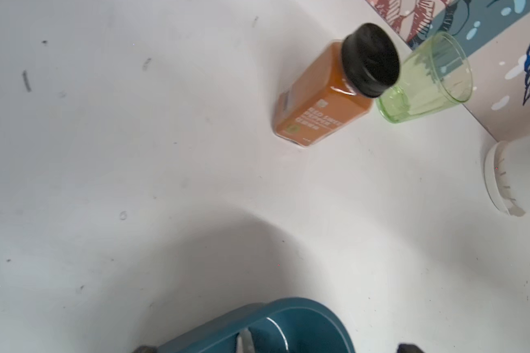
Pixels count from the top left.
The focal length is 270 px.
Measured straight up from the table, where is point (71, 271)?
0.0 inches.

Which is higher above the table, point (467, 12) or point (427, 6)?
Point (467, 12).

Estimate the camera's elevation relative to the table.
8.5 inches.

